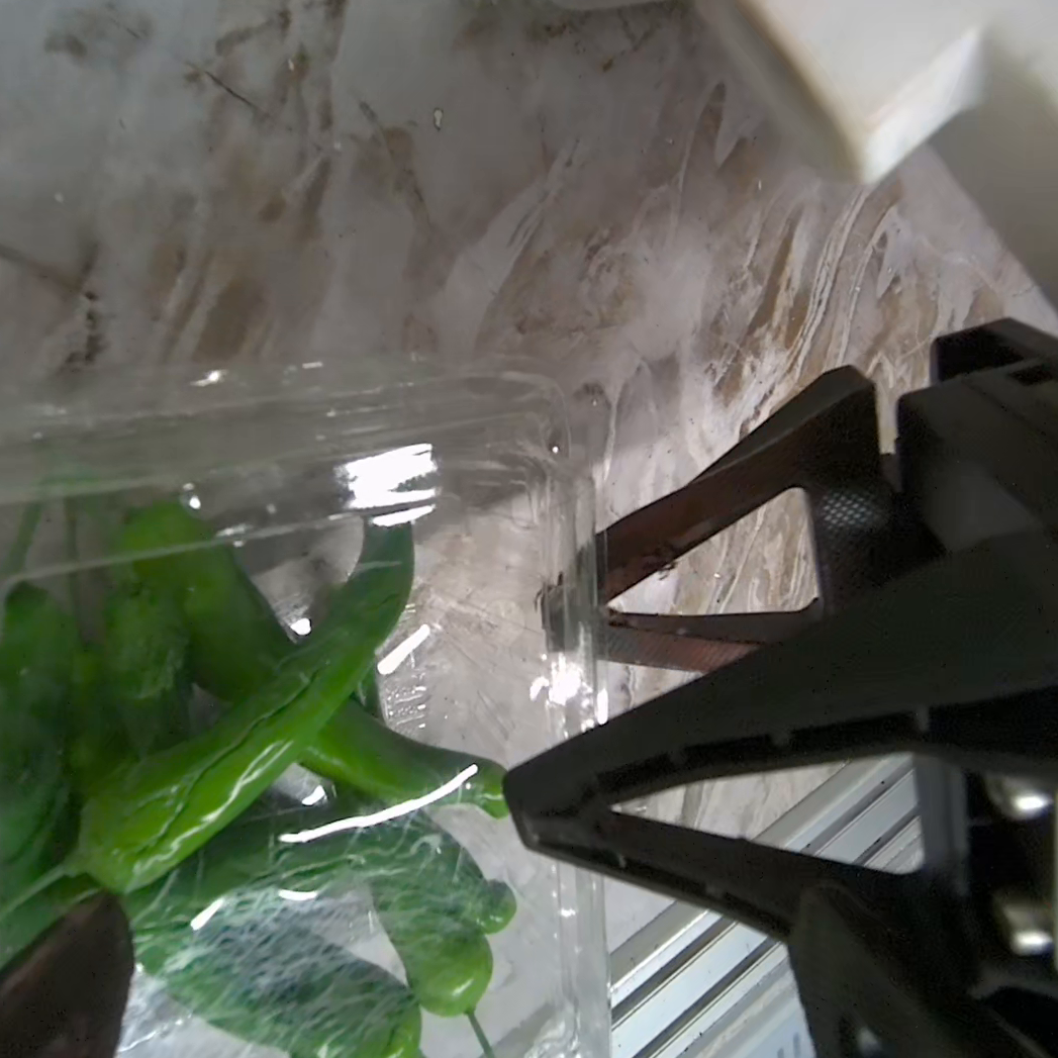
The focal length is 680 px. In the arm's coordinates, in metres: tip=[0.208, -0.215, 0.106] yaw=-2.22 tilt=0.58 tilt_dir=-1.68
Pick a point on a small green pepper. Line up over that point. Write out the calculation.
Small green pepper: pixel (391, 766)
Going straight down, the gripper lands at: (349, 764)
Offset right in the image ~ 0.009 m
Offset up in the image ~ -0.002 m
Image right, in the arm's axes = (cos(yaw), sin(yaw)) = (cos(-2.22), sin(-2.22)) = (-0.605, -0.797)
Image up, in the arm's axes = (-sin(yaw), cos(yaw)) = (0.797, -0.605)
Move = offset right * image right + offset up * image up = 0.009 * (-0.605, -0.797) + (-0.002) * (0.797, -0.605) = (-0.007, -0.006) m
Target = tip + move = (0.208, -0.215) + (-0.007, -0.006) = (0.201, -0.221) m
Length of the move = sqrt((-0.007)**2 + (-0.006)**2) = 0.009 m
Already lined up (within 0.02 m)? 0.009 < 0.02, so yes
